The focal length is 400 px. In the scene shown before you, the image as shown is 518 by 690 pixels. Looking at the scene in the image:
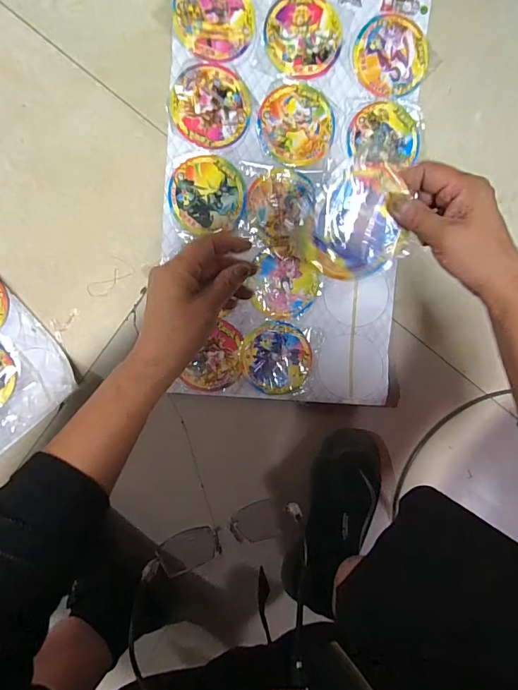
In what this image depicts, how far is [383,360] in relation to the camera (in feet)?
1.828

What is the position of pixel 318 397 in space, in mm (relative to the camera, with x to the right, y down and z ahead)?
(81, 71, 545)

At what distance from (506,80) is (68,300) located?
649 mm

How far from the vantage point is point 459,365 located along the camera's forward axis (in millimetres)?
583

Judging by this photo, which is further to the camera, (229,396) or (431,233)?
(229,396)

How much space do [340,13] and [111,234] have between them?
1.312 feet

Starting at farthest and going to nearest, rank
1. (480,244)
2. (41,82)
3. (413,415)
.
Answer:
(413,415), (41,82), (480,244)

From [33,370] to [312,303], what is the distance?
37.7 centimetres

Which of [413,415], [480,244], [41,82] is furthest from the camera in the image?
[413,415]

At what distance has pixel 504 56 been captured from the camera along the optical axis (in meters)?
0.530

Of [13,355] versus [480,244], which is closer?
[480,244]

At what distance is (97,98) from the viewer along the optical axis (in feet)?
1.602

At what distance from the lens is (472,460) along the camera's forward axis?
0.611m

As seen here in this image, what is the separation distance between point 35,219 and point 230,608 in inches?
23.60

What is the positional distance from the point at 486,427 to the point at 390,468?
0.506ft

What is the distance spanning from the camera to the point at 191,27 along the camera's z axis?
482 millimetres

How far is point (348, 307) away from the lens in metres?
0.553

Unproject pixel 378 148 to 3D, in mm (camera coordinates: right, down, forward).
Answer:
(157, -258, 527)

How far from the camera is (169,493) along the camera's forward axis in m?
0.567

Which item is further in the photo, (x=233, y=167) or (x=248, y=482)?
(x=248, y=482)

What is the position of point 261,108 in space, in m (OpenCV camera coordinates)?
(0.003, -0.298, 0.506)

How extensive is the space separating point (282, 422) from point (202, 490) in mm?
152

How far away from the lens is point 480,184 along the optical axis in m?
0.306
